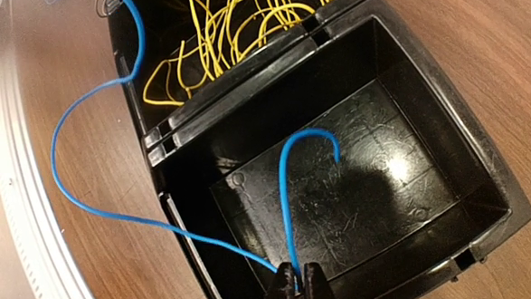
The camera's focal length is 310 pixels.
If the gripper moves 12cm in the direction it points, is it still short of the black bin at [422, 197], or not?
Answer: No
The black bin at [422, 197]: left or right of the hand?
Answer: right
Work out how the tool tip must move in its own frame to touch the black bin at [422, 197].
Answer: Right: 7.8cm / down: 3.1cm / forward: 7.7cm
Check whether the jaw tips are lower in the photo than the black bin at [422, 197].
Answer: Yes
